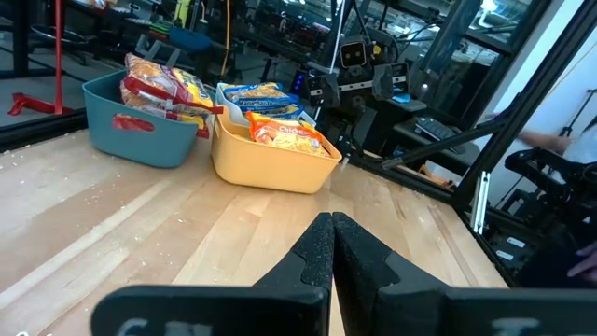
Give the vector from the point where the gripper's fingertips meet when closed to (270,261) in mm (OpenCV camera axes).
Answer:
(-46, 85, 238)

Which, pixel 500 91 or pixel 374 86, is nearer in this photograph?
pixel 374 86

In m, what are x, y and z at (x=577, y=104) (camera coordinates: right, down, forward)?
(2.668, -0.648, 2.886)

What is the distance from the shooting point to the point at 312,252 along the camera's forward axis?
7.3 centimetres

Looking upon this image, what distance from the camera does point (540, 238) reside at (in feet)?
2.527

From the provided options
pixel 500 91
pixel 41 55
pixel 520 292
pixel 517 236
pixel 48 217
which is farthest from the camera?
pixel 500 91

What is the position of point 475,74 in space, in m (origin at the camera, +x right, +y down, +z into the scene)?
(1.953, -1.089, 3.363)

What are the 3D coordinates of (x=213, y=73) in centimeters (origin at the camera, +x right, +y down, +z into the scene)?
(-71.2, -79.1, 243.3)

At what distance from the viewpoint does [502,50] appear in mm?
3231

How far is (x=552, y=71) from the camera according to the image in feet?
2.017

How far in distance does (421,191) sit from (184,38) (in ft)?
5.901

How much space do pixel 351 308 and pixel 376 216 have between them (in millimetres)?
501

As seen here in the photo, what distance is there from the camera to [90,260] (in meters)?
0.262

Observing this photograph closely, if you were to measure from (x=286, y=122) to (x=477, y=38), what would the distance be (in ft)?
11.846

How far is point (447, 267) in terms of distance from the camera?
19.31 inches

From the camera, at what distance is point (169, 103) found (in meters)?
0.405

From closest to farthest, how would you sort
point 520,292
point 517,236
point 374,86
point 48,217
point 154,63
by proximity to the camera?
point 520,292, point 48,217, point 154,63, point 374,86, point 517,236

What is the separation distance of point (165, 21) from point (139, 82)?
2024 mm

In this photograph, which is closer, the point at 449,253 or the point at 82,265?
the point at 82,265

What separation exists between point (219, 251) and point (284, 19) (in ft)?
10.674

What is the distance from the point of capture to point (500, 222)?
0.770m

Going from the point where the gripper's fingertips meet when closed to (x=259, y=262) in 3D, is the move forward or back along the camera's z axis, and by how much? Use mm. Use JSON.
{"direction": "forward", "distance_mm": 230}

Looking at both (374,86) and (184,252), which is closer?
(184,252)

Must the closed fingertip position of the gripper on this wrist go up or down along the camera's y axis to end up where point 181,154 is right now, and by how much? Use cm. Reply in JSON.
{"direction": "up", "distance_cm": 4.3}

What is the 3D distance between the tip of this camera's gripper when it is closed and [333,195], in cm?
46.0

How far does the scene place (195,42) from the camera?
195.8 centimetres

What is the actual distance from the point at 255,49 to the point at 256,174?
312.8cm
